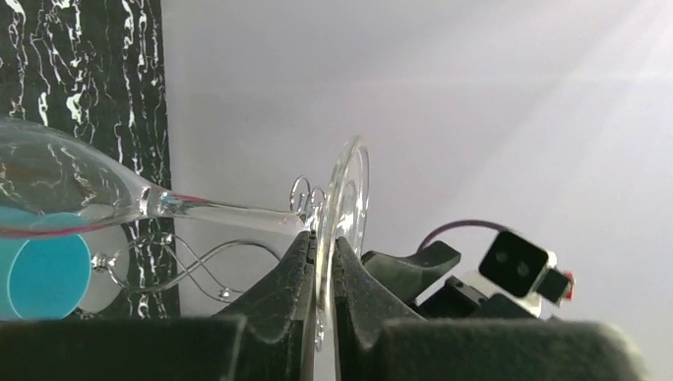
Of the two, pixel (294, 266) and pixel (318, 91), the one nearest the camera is pixel (294, 266).
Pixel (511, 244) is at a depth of 12.7 inches.
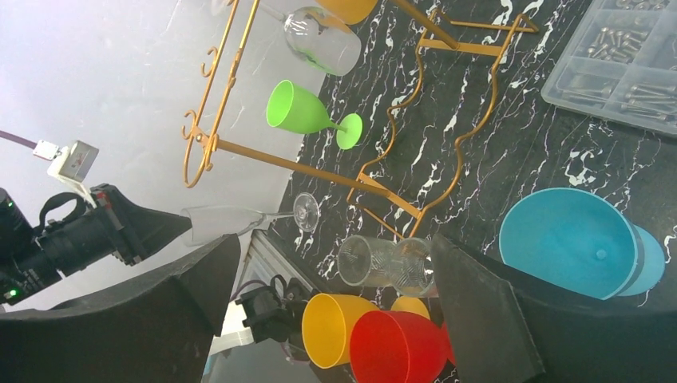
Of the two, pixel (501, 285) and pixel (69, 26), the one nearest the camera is pixel (501, 285).
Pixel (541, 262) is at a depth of 11.3 inches.
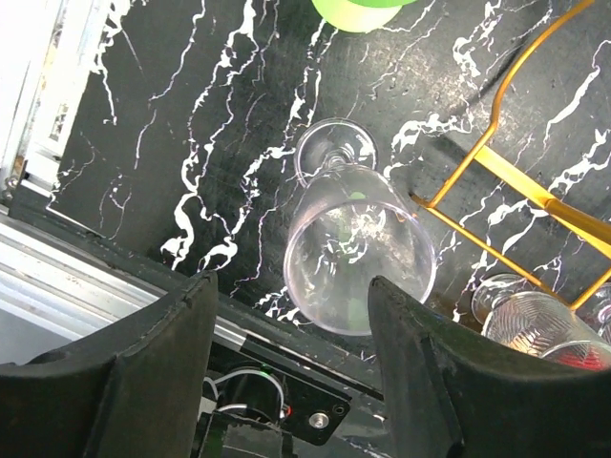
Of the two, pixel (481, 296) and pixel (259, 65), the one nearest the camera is pixel (259, 65).
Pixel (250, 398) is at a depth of 14.3 inches.
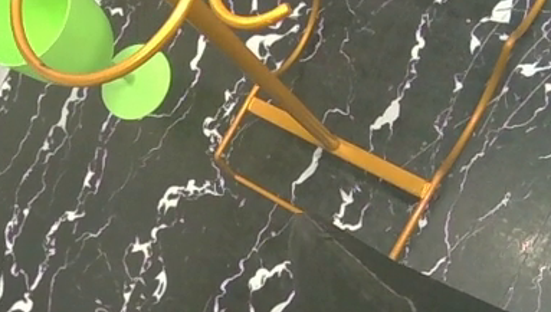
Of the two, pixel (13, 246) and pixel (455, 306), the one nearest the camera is pixel (455, 306).
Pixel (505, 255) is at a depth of 18.1 inches.
